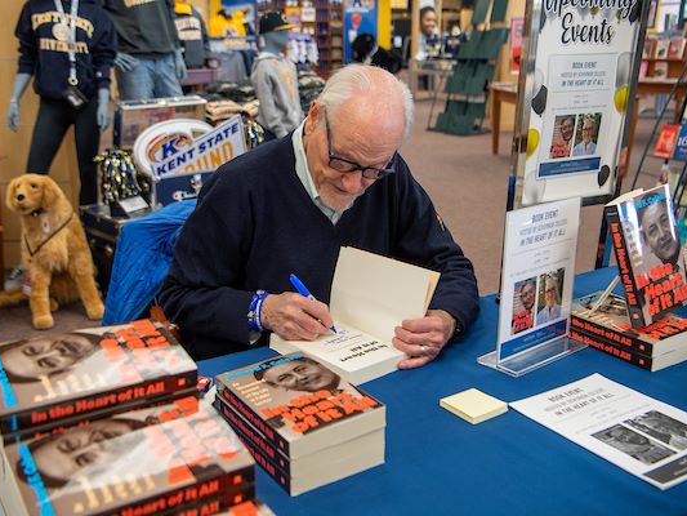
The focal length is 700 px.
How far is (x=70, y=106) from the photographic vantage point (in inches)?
161

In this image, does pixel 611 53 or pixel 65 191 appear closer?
pixel 611 53

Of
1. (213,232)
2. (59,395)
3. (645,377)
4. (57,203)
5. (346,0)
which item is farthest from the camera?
(346,0)

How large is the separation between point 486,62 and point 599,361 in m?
8.51

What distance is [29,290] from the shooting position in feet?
11.7

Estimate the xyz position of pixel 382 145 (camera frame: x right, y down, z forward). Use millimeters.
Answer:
(82, -239, 1485)

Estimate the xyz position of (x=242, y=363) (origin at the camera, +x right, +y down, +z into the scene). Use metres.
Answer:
(-0.20, 0.21, 1.39)

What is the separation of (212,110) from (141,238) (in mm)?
2900

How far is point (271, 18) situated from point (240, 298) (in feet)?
13.4

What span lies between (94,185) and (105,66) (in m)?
0.71

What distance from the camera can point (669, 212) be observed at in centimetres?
155

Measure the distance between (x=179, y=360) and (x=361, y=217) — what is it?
0.88m

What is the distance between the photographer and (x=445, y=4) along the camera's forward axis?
16436mm

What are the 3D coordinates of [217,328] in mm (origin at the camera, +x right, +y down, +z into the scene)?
(-277, 154, 1533)

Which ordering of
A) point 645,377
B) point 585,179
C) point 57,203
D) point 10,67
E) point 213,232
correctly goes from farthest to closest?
point 10,67, point 57,203, point 585,179, point 213,232, point 645,377

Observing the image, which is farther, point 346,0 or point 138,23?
point 346,0

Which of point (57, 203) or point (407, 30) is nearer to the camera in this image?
point (57, 203)

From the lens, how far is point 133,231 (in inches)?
89.5

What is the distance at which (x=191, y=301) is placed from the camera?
158 centimetres

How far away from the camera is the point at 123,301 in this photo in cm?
231

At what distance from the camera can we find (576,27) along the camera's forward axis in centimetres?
172

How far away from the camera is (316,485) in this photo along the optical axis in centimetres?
98

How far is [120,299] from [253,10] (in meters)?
9.19
